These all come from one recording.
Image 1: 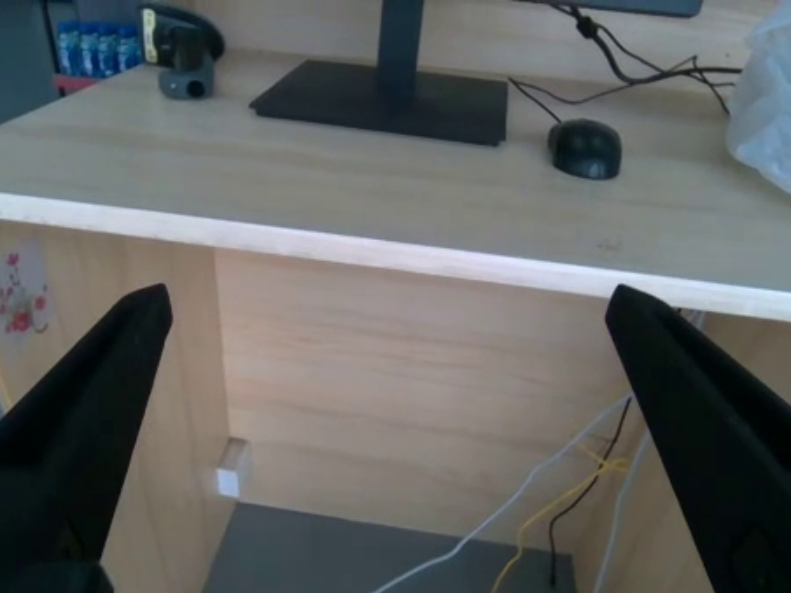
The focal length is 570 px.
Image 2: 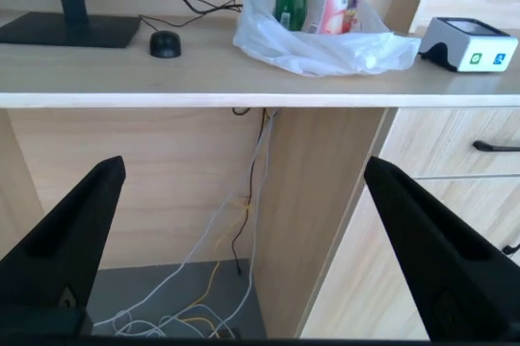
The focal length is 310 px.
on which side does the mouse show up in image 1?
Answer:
Right.
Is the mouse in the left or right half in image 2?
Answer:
Left.
